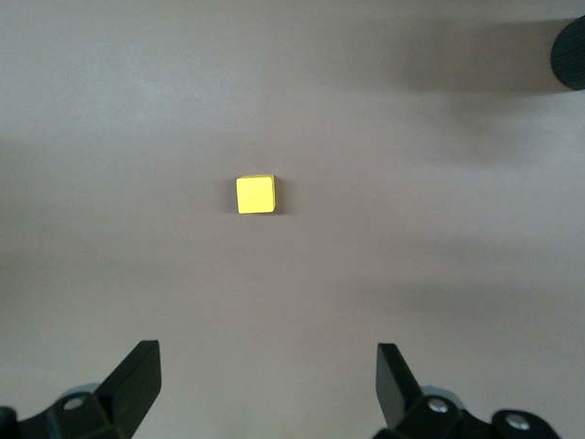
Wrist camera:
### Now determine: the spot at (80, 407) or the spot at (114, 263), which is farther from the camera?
the spot at (114, 263)

